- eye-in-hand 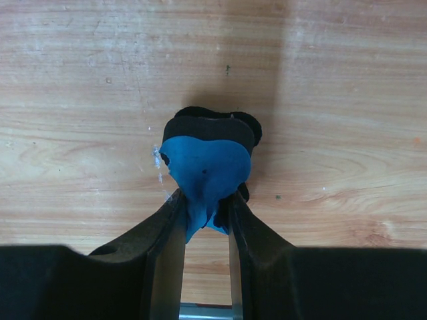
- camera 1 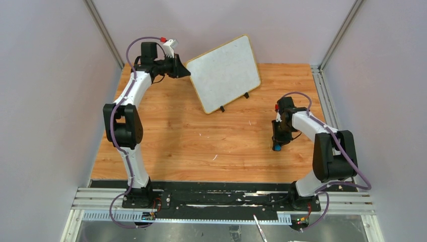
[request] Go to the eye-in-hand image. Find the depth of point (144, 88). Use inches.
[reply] The depth is 4.9 inches.
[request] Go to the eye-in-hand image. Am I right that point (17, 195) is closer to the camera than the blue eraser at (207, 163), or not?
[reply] no
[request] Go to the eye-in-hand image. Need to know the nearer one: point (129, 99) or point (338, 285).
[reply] Point (338, 285) is closer.
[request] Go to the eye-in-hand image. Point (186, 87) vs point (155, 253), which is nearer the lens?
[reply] Point (155, 253) is nearer.
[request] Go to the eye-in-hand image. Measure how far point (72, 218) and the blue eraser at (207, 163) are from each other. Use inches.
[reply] Just about 5.0 inches.
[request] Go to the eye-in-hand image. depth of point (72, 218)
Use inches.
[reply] It's roughly 7.6 inches from the lens.
